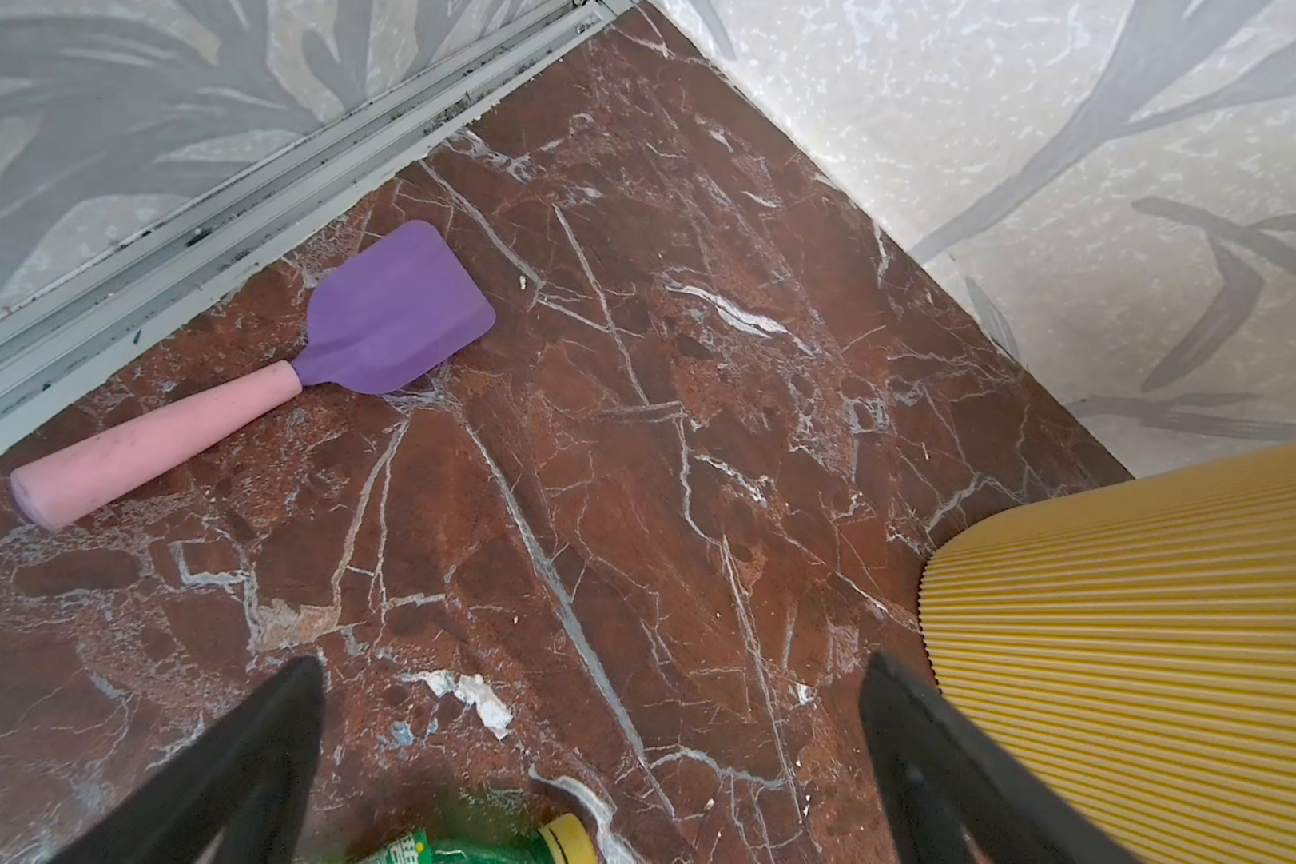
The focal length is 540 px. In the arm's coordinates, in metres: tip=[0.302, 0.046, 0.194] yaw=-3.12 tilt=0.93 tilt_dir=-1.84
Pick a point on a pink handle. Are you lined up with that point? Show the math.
Pink handle: pixel (162, 444)
Spot straight below the gripper: (442, 655)
Error right in the picture ≈ -0.125 m
Error up in the picture ≈ 0.077 m
Picture right, in the arm's axes = (cos(yaw), sin(yaw)) = (cos(-3.12), sin(-3.12)) = (-1.000, -0.022)
Picture up, in the arm's axes = (-sin(yaw), cos(yaw)) = (0.022, -1.000)
Move = error right × picture right + error up × picture up = -0.125 × (-1.000, -0.022) + 0.077 × (0.022, -1.000) = (0.127, -0.074) m
Goal = tip + move = (0.302, 0.046) + (0.127, -0.074) = (0.429, -0.028) m
Distance to move = √(0.127² + (-0.074)²) = 0.147 m
Lined up (within 0.02 m)? 0.147 ≥ 0.02, so no
